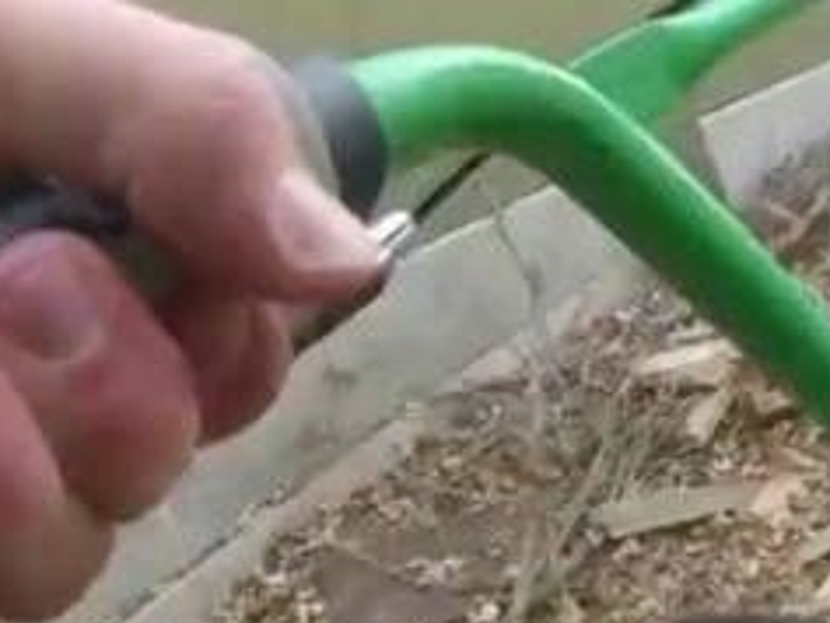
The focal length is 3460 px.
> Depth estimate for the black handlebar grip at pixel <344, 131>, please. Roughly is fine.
Around 71 centimetres
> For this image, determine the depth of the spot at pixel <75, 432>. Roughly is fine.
Around 67 centimetres
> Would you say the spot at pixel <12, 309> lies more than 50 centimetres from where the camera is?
Yep
